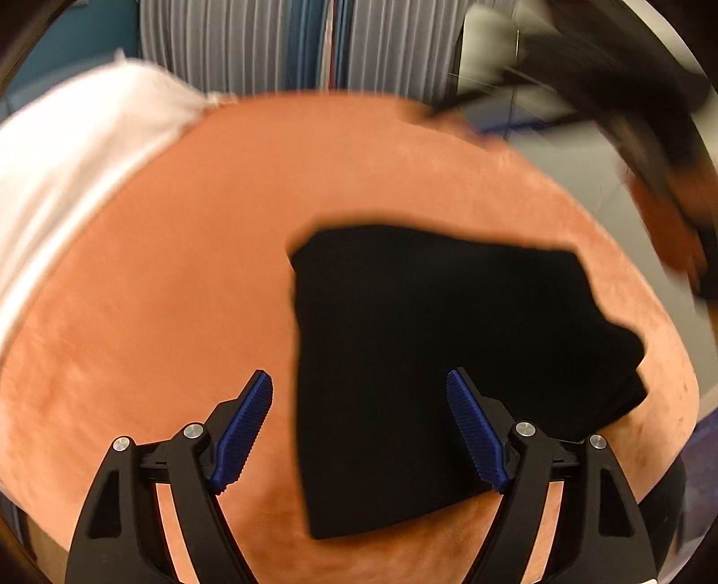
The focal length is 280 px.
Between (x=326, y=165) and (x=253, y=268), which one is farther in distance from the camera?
(x=326, y=165)

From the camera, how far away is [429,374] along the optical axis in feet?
0.626

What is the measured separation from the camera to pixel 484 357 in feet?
0.654

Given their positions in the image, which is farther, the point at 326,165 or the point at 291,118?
the point at 291,118

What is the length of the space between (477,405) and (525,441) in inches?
0.99

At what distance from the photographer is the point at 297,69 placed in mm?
1379

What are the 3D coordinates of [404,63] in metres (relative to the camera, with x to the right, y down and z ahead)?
(0.317, -1.641, 1.384)

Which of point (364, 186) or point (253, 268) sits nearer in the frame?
point (253, 268)

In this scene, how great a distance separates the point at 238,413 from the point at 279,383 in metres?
0.109

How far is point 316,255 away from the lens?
10.64 inches

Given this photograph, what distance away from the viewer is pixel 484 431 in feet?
0.243

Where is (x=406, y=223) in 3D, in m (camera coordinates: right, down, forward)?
(0.058, -0.094, 0.326)

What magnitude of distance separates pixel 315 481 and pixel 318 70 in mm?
2109

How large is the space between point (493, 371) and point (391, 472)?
108 mm

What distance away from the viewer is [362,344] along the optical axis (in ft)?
0.677

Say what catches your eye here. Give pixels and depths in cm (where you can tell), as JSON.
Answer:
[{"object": "black pants", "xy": [426, 336], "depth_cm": 21.1}, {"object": "white pillow", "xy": [66, 158]}, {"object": "orange blanket", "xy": [178, 268], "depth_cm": 26.1}]

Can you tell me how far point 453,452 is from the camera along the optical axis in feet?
0.497

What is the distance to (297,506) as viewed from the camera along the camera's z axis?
132 mm
